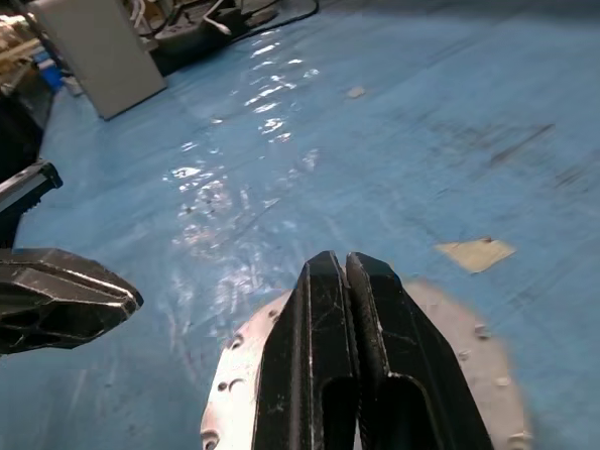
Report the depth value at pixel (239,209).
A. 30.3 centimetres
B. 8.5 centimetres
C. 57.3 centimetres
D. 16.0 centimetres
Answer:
A. 30.3 centimetres
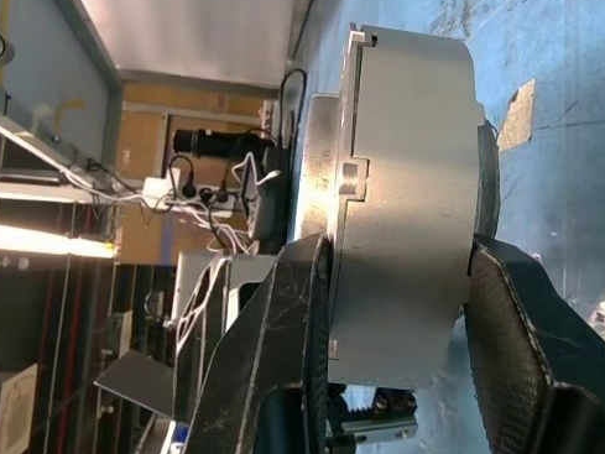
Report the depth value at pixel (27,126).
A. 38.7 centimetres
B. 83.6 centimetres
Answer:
B. 83.6 centimetres
